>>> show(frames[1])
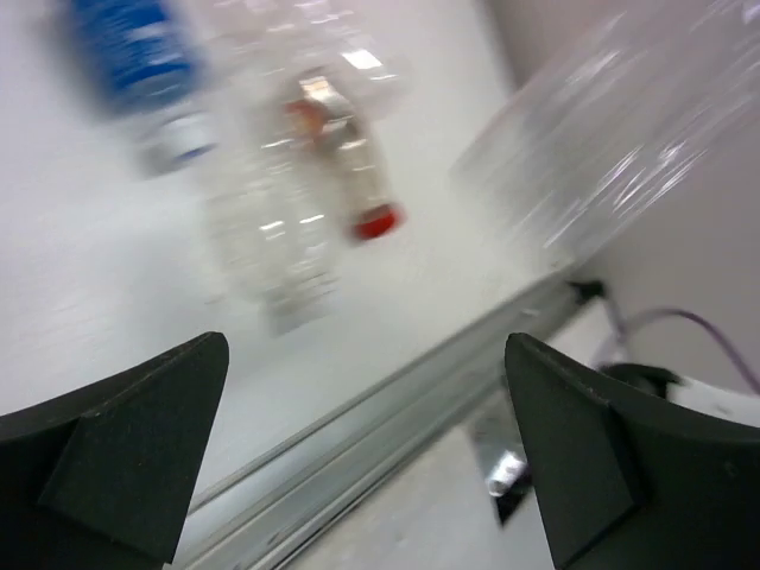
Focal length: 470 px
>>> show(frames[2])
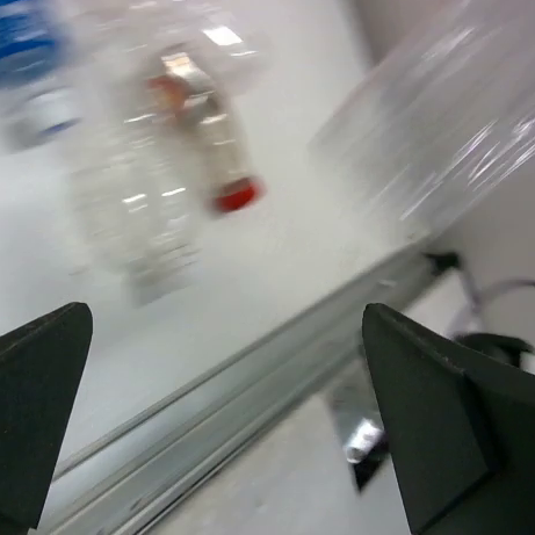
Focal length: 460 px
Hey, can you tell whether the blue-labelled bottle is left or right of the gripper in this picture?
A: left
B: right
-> A
